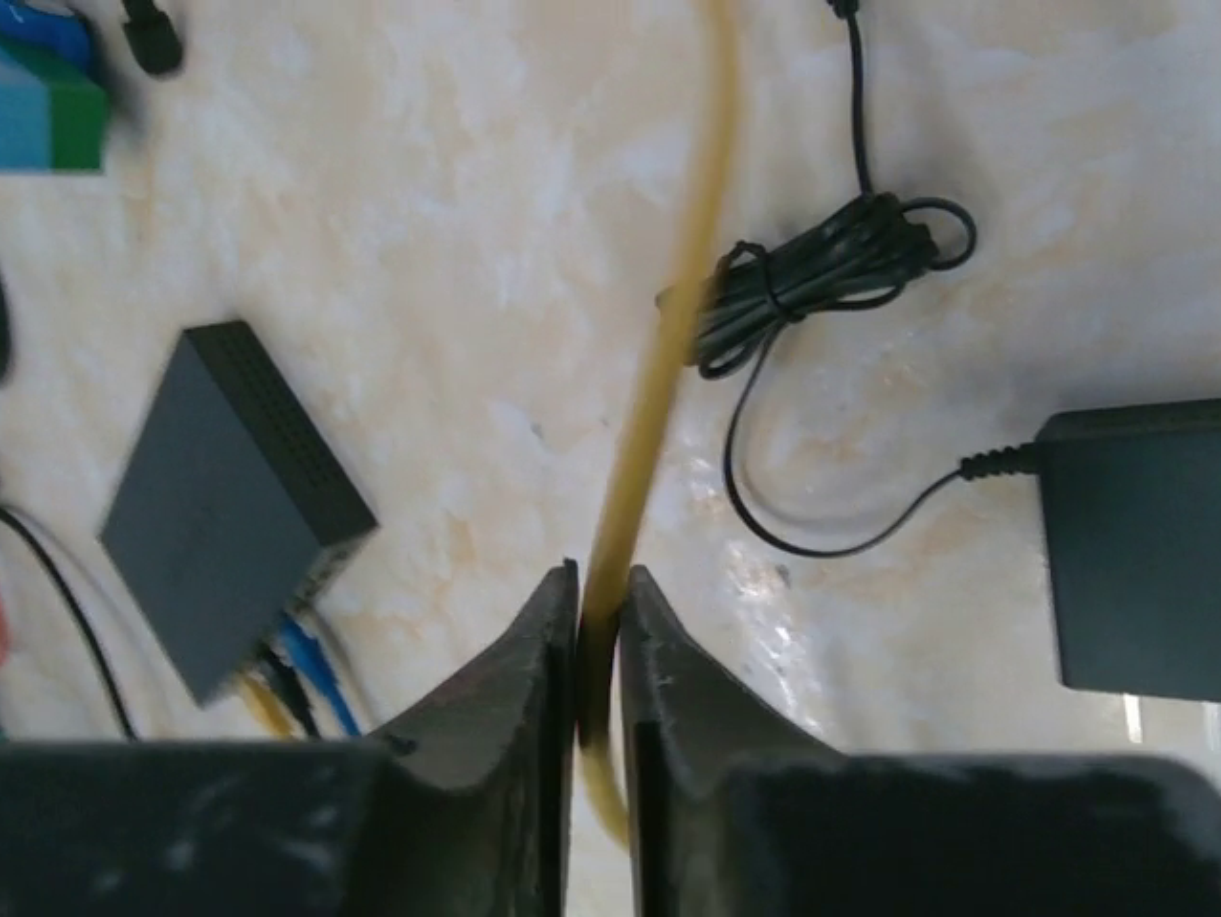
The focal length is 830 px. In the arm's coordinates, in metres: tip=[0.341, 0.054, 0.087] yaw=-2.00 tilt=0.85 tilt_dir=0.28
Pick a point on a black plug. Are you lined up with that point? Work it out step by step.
Black plug: at (157, 52)
Spot straight below the gripper: (776, 487)
Error right in the picture ≈ -0.234 m
Error up in the picture ≈ 0.123 m
Picture right, in the arm's axes = (cos(yaw), sin(yaw)) = (cos(-2.00), sin(-2.00)) = (-0.416, -0.909)
Picture up, in the arm's axes = (-sin(yaw), cos(yaw)) = (0.909, -0.416)
Move = error right × picture right + error up × picture up = -0.234 × (-0.416, -0.909) + 0.123 × (0.909, -0.416) = (0.209, 0.162) m
Target = tip + move = (0.341, 0.054) + (0.209, 0.162) = (0.550, 0.216) m
Length of the move = √(0.209² + 0.162²) = 0.264 m
Lined up (within 0.02 m)? 0.264 ≥ 0.02, so no
